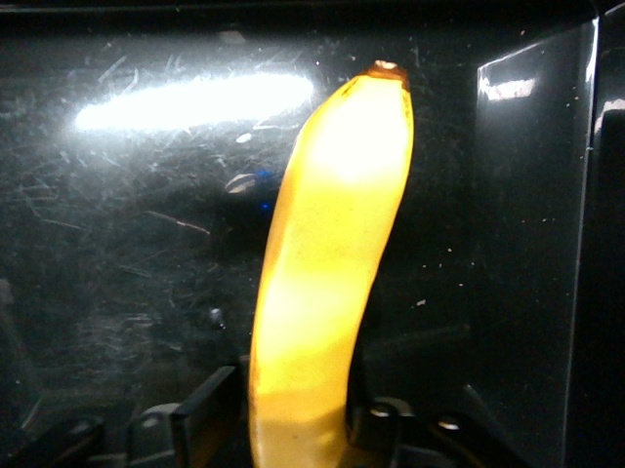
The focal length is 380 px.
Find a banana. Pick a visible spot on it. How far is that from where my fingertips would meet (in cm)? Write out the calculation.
Where the fingertips would meet: at (291, 381), depth ≈ 16.4 cm
Banana: at (342, 190), depth ≈ 10.2 cm
Ahead = object depth − fingertip depth = 10.2 − 16.4 = -6.2 cm
Right of the fingertips ≈ 1.7 cm
Down from the fingertips ≈ -7.5 cm
Distance = √(ahead² + right² + down²) = √((-6.2)² + 1.7² + (-7.5)²) = 9.9 cm
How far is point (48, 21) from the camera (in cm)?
11.8
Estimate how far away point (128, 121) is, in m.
0.128
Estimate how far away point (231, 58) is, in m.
0.128
